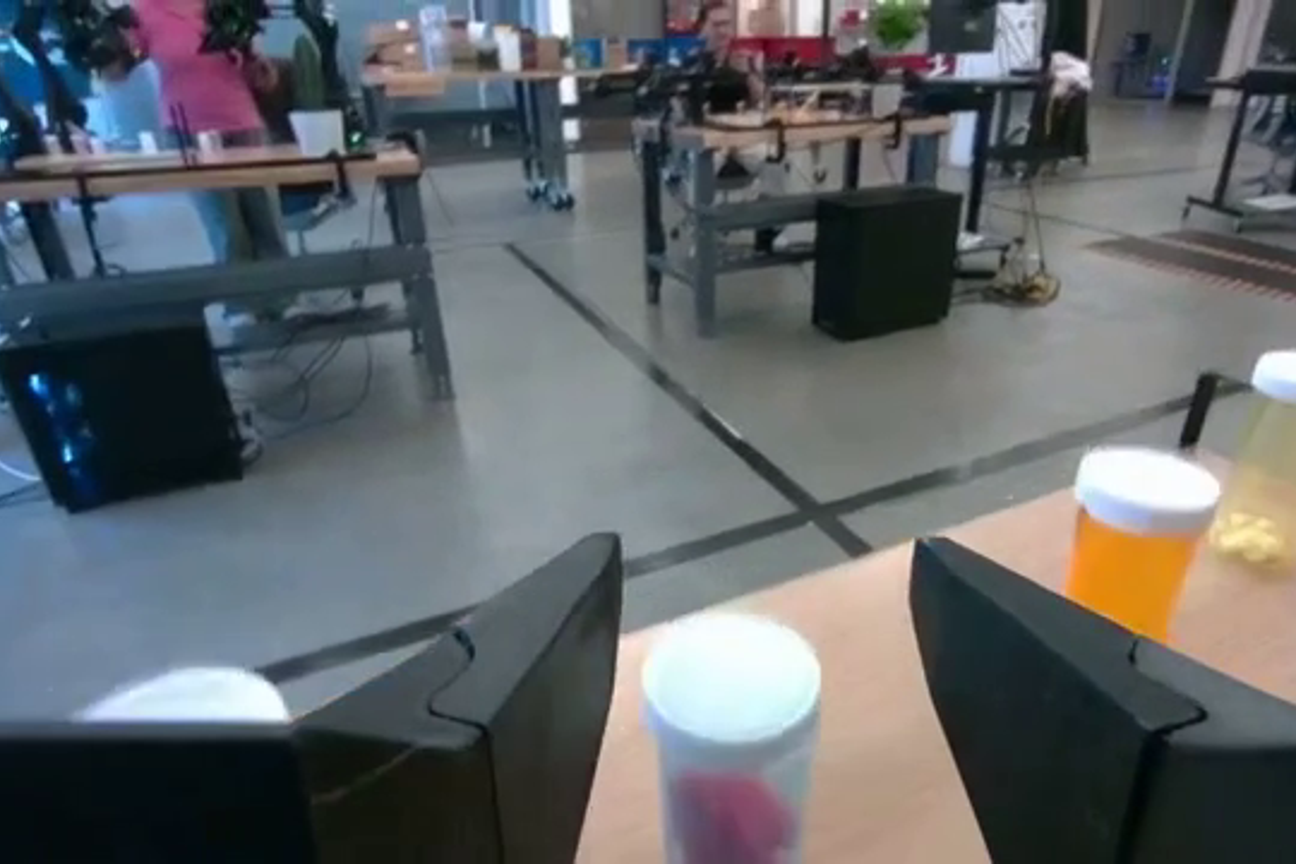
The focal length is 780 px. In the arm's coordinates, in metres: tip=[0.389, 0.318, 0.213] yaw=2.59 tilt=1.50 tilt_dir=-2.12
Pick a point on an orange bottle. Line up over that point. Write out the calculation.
Orange bottle: pixel (1136, 543)
Spot straight below the gripper: (780, 652)
Error right in the picture ≈ 0.075 m
Error up in the picture ≈ 0.040 m
Picture right, in the arm's axes = (cos(yaw), sin(yaw)) = (cos(2.59), sin(2.59)) = (-0.852, 0.524)
Picture up, in the arm's axes = (-sin(yaw), cos(yaw)) = (-0.524, -0.852)
Move = error right * picture right + error up * picture up = 0.075 * (-0.852, 0.524) + 0.040 * (-0.524, -0.852) = (-0.085, 0.005) m
Goal = tip + move = (0.389, 0.318) + (-0.085, 0.005) = (0.304, 0.323) m
Distance to move = sqrt((-0.085)^2 + 0.005^2) = 0.085 m
Lined up to begin with (within 0.02 m)? 0.085 >= 0.02, so no
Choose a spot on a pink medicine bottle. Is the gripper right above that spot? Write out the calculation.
Pink medicine bottle: pixel (730, 733)
Spot straight below the gripper: (780, 652)
Error right in the picture ≈ -0.008 m
Error up in the picture ≈ -0.014 m
Picture right, in the arm's axes = (cos(yaw), sin(yaw)) = (cos(2.59), sin(2.59)) = (-0.852, 0.524)
Picture up, in the arm's axes = (-sin(yaw), cos(yaw)) = (-0.524, -0.852)
Move = error right * picture right + error up * picture up = -0.008 * (-0.852, 0.524) + (-0.014) * (-0.524, -0.852) = (0.014, 0.008) m
Goal = tip + move = (0.389, 0.318) + (0.014, 0.008) = (0.403, 0.326) m
Distance to move = sqrt(0.014^2 + 0.008^2) = 0.016 m
Lined up (within 0.02 m)? 0.016 < 0.02, so yes
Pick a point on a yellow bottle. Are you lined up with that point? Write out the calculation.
Yellow bottle: pixel (1290, 457)
Spot straight below the gripper: (780, 652)
Error right in the picture ≈ 0.154 m
Error up in the picture ≈ 0.105 m
Picture right, in the arm's axes = (cos(yaw), sin(yaw)) = (cos(2.59), sin(2.59)) = (-0.852, 0.524)
Picture up, in the arm's axes = (-sin(yaw), cos(yaw)) = (-0.524, -0.852)
Move = error right * picture right + error up * picture up = 0.154 * (-0.852, 0.524) + 0.105 * (-0.524, -0.852) = (-0.186, -0.009) m
Goal = tip + move = (0.389, 0.318) + (-0.186, -0.009) = (0.203, 0.309) m
Distance to move = sqrt((-0.186)^2 + (-0.009)^2) = 0.186 m
Lined up (within 0.02 m)? 0.186 >= 0.02, so no
